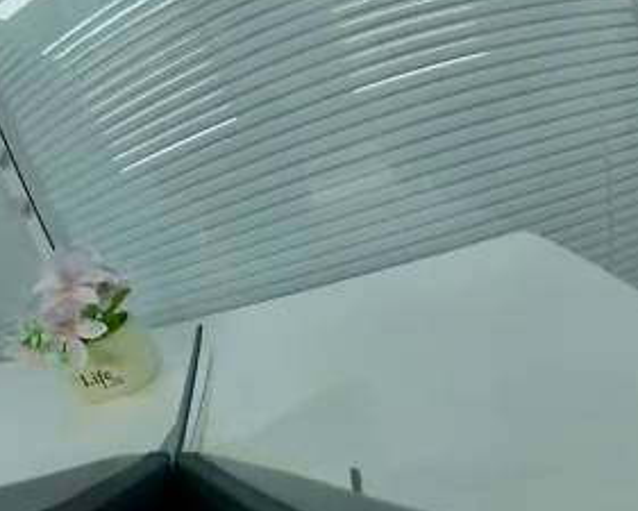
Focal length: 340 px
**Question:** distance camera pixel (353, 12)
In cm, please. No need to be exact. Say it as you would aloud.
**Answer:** Forty-four centimetres

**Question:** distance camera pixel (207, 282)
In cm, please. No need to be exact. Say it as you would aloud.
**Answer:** Fifty-three centimetres

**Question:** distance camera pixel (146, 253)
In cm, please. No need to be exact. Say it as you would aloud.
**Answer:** Fifty centimetres

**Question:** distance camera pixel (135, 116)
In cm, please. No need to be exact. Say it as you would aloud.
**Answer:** Forty-four centimetres

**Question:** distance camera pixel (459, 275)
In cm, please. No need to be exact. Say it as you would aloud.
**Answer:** Forty-five centimetres

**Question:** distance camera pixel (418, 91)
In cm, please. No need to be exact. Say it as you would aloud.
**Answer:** Forty-eight centimetres

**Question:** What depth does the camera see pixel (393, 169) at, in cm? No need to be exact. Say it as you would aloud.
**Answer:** Fifty-one centimetres

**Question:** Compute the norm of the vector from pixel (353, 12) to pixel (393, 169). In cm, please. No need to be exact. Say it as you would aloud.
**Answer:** Twenty-two centimetres

